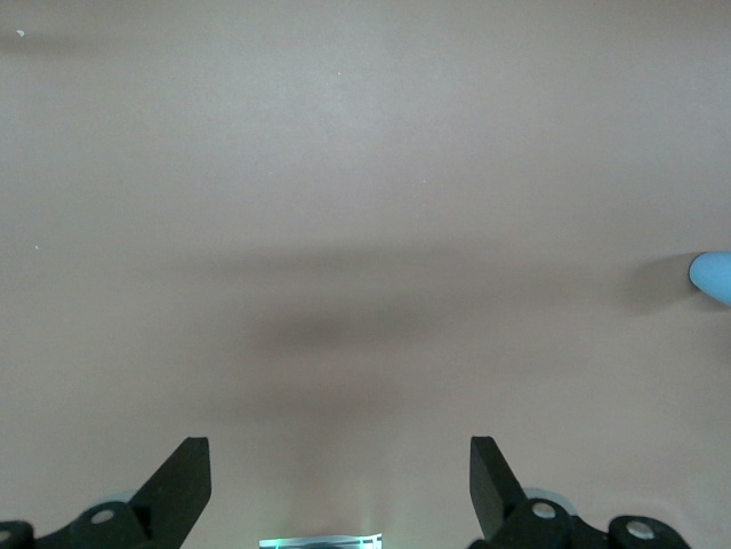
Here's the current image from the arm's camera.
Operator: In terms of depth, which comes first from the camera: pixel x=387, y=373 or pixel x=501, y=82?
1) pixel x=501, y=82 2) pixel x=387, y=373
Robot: 1
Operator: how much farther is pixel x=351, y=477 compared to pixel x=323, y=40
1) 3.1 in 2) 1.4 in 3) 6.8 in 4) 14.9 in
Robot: 3
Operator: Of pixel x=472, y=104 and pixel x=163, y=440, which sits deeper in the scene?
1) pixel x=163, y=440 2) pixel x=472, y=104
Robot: 1
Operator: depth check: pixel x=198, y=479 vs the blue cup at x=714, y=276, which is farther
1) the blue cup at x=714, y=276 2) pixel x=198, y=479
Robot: 1
